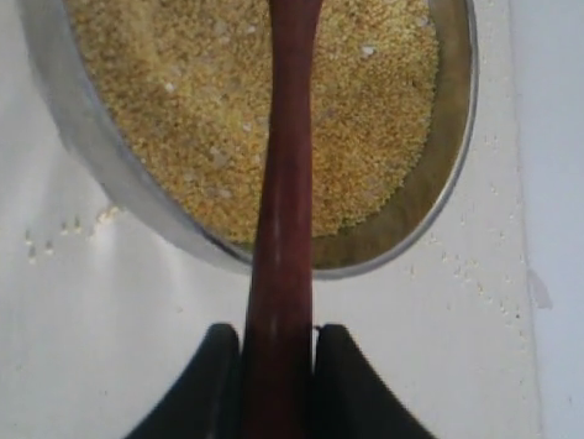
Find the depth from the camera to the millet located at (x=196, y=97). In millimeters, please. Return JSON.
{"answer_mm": 157}
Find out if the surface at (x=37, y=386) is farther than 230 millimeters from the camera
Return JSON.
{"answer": false}
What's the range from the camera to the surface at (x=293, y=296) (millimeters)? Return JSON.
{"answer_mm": 106}
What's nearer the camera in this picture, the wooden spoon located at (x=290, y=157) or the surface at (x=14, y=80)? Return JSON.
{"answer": "wooden spoon located at (x=290, y=157)"}
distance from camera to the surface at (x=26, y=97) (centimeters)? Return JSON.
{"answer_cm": 16.8}
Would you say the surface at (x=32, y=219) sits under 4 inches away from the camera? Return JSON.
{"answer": false}
